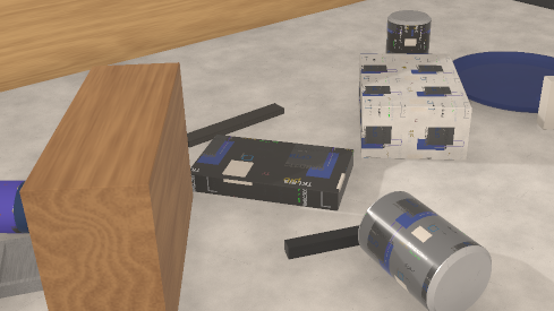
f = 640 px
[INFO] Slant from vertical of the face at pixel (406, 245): 39°
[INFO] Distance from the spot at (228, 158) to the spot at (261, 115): 16 centimeters
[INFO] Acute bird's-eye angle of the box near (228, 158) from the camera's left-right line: 16°
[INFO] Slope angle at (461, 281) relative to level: 90°
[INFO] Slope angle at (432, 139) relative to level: 90°
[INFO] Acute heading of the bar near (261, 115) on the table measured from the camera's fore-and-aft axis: 53°
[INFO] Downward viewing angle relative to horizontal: 29°
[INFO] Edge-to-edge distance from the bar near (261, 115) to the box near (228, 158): 3 centimeters
